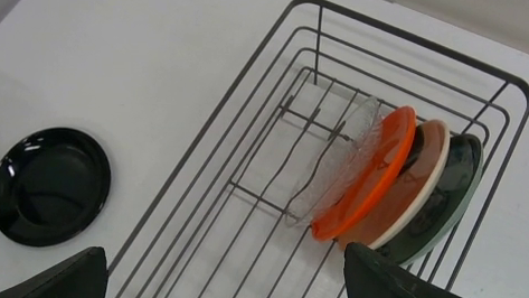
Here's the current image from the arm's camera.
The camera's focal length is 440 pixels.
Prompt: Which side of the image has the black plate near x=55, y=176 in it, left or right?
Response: left

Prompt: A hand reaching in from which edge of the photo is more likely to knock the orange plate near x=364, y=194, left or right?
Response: right

